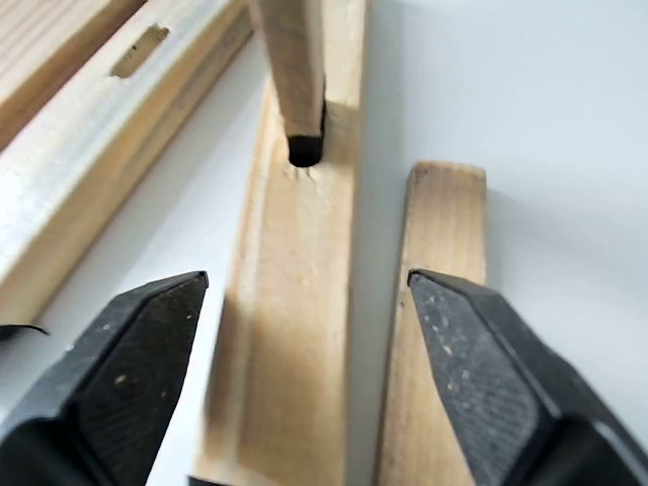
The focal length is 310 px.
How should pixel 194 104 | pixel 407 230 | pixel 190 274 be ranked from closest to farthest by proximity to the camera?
1. pixel 190 274
2. pixel 407 230
3. pixel 194 104

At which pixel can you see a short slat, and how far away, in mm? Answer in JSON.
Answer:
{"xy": [440, 233], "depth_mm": 110}

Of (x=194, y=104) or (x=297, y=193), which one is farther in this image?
(x=194, y=104)

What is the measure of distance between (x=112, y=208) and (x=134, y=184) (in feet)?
0.044

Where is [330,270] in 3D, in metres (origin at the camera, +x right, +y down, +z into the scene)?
(0.004, 0.003, 0.091)

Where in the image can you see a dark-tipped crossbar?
[295, 61]

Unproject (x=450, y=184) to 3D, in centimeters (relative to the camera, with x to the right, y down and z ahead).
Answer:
(5.1, -2.9, 11.7)

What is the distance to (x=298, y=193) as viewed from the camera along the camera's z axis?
0.100 metres

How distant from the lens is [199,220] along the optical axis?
12.8 cm

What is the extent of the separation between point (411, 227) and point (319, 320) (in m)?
0.052

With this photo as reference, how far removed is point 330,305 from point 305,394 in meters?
0.024

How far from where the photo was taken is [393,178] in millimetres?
129

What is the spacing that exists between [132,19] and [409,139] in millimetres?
143

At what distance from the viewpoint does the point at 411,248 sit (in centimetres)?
10.9

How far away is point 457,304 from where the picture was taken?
0.071m

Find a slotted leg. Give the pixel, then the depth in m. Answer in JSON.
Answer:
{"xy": [295, 335], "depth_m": 0.085}

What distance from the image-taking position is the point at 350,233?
0.096 meters

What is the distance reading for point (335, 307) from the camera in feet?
0.287

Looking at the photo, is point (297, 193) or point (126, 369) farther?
point (297, 193)

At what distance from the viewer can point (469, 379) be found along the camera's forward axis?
2.59 inches
